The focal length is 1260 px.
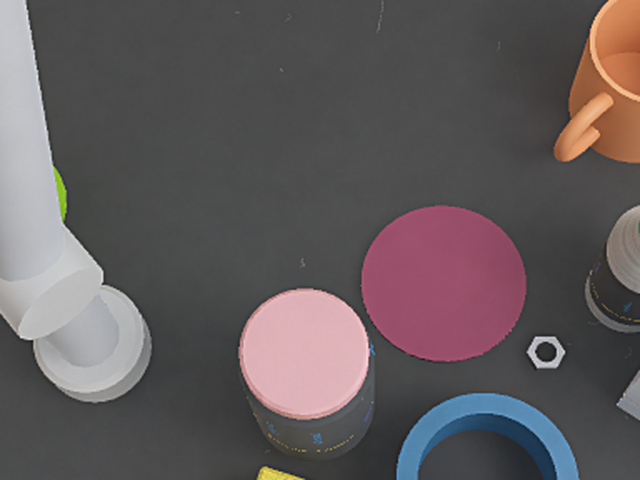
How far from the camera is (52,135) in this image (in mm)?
833

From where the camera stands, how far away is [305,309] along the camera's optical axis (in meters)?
0.650

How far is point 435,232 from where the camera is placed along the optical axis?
79.5 centimetres

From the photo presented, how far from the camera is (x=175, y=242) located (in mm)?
804

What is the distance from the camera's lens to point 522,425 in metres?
0.712

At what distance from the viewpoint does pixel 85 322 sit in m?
0.678

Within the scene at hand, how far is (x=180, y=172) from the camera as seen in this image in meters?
0.820

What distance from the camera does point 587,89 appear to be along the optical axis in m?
0.770

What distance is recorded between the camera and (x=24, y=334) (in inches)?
23.96

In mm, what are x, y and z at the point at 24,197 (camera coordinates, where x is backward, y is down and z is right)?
(-525, -18, -125)
